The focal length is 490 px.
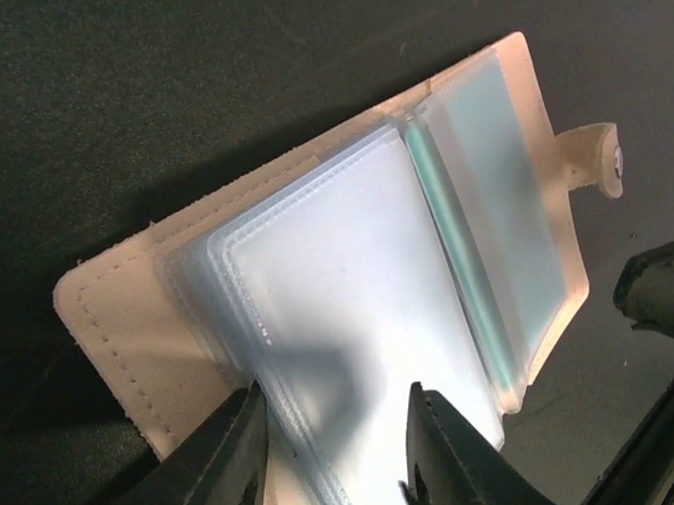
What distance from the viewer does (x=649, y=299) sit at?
0.126 meters

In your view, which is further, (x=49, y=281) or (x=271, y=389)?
(x=271, y=389)

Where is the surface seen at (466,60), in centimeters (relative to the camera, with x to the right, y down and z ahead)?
(3.8, -5.6, 14.2)

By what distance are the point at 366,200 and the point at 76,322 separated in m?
0.066

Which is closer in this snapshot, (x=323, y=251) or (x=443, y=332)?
(x=323, y=251)

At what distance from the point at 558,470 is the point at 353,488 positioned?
4.34 inches

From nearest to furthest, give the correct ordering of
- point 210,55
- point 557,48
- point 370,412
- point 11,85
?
1. point 11,85
2. point 210,55
3. point 370,412
4. point 557,48

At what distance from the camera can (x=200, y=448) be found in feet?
0.220

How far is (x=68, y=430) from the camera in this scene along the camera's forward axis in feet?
0.261

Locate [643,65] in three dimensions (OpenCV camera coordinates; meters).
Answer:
(0.153, -0.093, 0.240)

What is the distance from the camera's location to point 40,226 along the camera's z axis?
0.251 ft

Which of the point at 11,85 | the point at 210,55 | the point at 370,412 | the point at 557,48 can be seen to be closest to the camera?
the point at 11,85

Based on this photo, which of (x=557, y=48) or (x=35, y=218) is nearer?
(x=35, y=218)

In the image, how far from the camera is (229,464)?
2.71 inches

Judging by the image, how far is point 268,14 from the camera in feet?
0.338

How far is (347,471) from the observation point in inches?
4.54

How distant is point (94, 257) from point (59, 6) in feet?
0.135

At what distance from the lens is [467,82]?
138mm

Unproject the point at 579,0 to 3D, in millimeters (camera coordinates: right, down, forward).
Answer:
(98, -102, 195)

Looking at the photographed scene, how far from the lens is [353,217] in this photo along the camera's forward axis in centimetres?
11.4

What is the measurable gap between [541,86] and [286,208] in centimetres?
12.3

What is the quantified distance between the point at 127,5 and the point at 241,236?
45 mm

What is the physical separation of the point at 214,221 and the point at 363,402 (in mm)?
57
